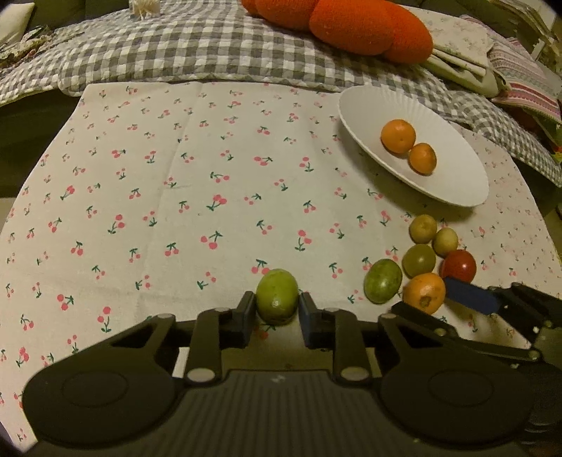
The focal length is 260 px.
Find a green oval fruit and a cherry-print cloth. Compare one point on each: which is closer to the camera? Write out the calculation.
Green oval fruit: pixel (277, 297), depth ~ 14.5 cm
Cherry-print cloth: pixel (175, 193), depth ~ 21.0 cm
Compare the depths: 14.5 < 21.0
Closer: green oval fruit
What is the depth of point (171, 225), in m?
0.19
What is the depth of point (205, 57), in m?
0.29
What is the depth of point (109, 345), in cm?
6.7
